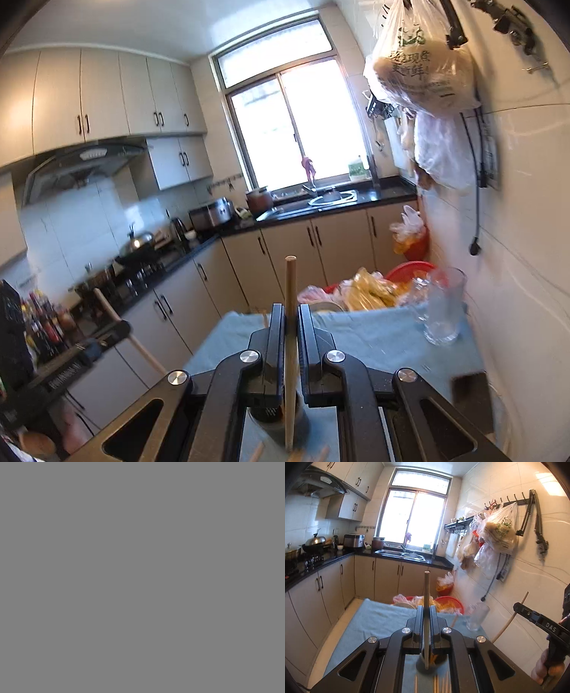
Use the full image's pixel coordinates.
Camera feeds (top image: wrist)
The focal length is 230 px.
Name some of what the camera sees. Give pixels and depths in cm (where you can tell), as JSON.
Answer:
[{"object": "glass", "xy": [444, 307]}, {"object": "upright chopstick", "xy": [289, 314], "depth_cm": 10.8}, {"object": "holder", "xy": [279, 419], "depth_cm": 24.4}]

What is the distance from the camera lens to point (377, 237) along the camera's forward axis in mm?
1416

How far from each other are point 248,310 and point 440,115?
1.961 m

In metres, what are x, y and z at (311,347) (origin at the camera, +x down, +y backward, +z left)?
(0.045, -0.081, -0.011)

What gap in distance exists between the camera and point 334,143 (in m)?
1.899

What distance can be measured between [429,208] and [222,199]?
1.499 m

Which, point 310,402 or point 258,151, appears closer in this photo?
point 310,402

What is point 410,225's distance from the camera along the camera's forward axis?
1.094 m

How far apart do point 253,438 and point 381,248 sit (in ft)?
4.477

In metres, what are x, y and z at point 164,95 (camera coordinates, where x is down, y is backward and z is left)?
(-1.182, -1.524, 1.020)

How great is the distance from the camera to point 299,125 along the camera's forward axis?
1.937 metres

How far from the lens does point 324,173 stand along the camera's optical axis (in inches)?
79.41

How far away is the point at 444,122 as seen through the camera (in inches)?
17.93

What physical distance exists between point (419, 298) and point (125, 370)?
125.2 centimetres

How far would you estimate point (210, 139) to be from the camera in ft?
6.944

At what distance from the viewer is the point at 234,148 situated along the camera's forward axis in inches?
82.33

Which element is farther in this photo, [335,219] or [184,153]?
[184,153]
